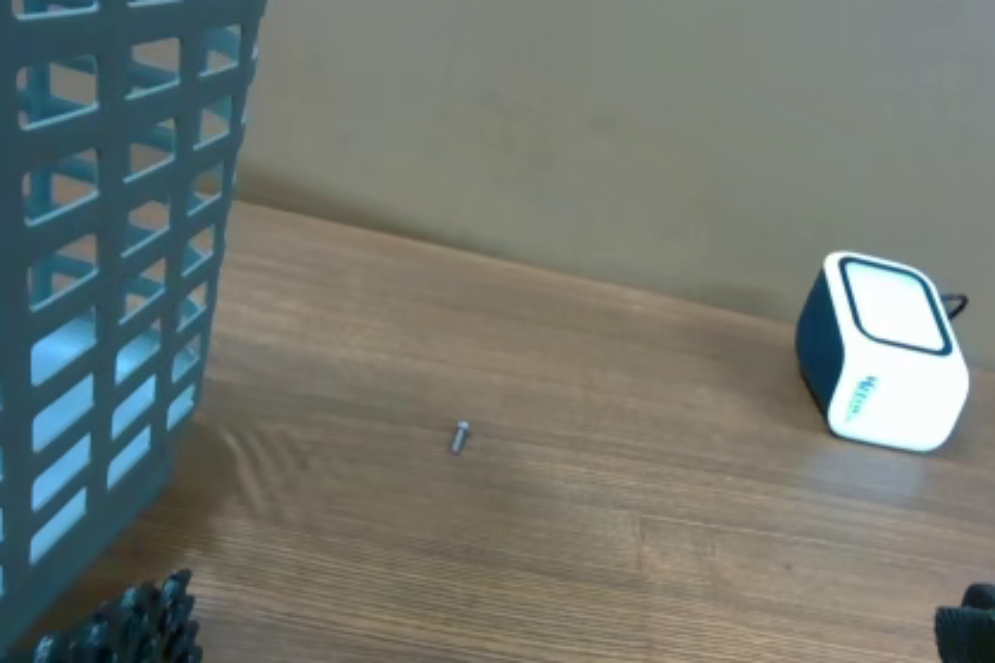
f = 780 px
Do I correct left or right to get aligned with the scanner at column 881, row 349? right
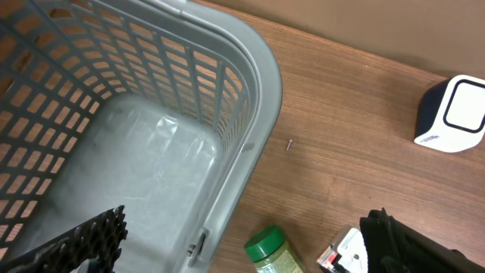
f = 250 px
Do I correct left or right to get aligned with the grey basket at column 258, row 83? right
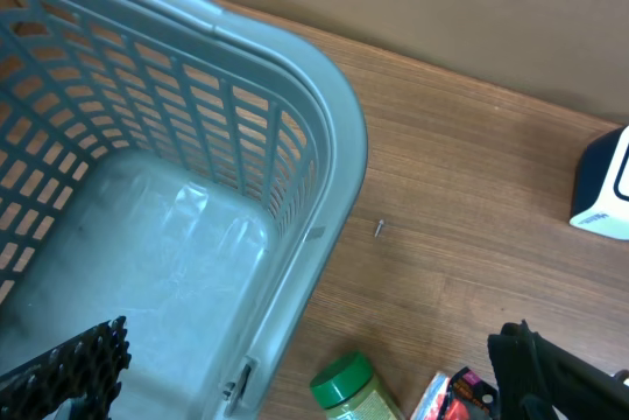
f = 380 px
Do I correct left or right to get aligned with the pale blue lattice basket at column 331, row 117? right
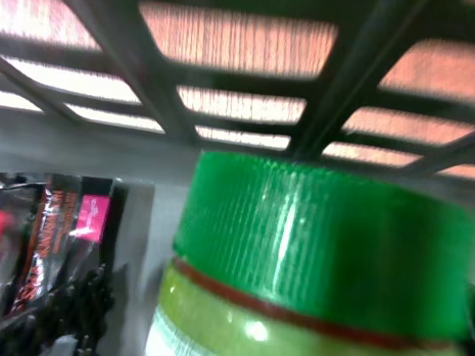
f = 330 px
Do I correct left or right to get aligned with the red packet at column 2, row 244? left
